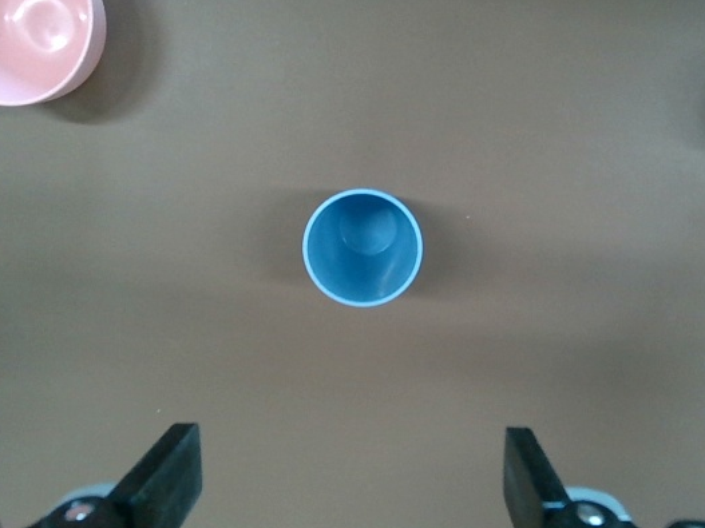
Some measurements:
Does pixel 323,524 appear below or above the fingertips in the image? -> below
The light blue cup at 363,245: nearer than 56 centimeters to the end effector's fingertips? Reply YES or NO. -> YES
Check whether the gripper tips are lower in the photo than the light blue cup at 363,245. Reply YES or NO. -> YES
